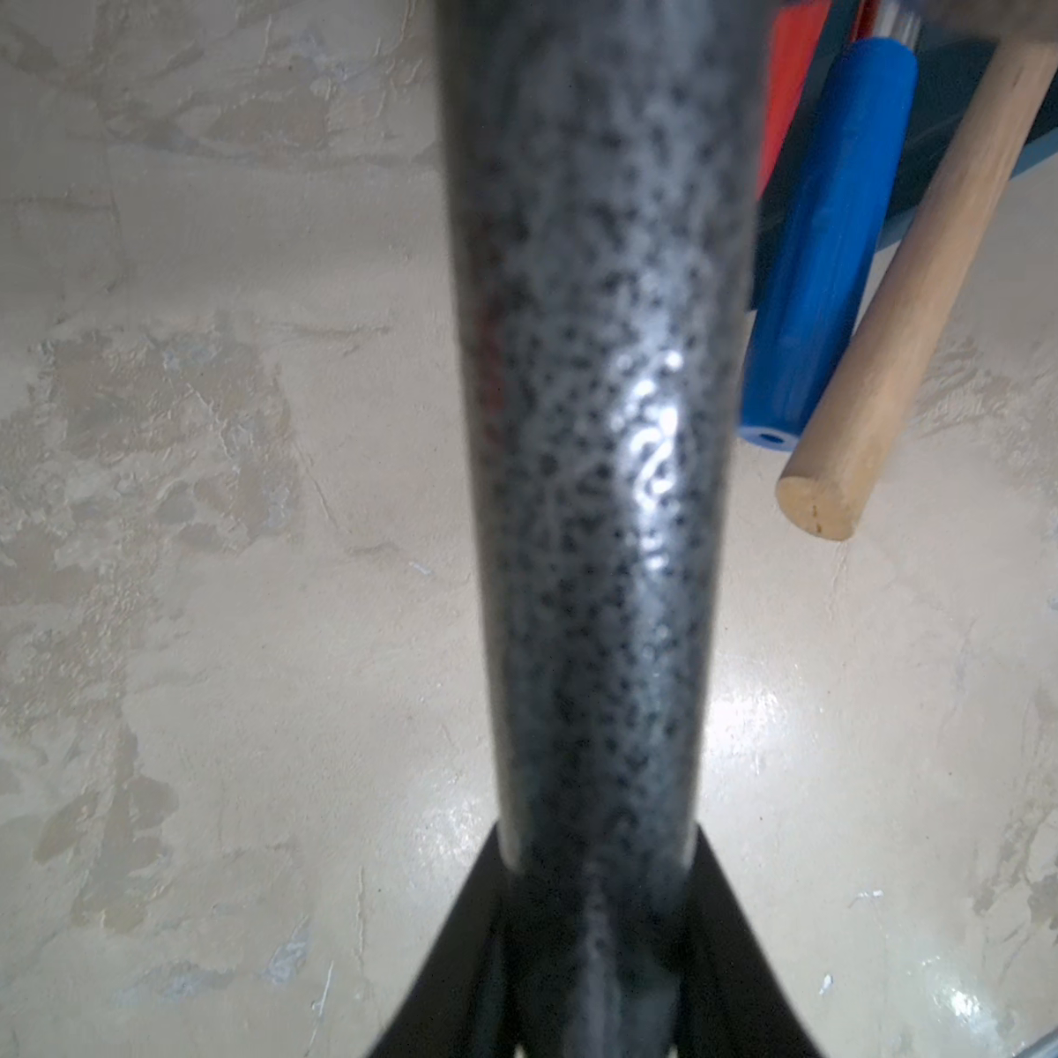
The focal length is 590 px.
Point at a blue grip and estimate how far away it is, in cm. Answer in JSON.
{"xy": [810, 302], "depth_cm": 16.2}
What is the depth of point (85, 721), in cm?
21.6
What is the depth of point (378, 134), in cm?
22.2
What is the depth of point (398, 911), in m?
0.250
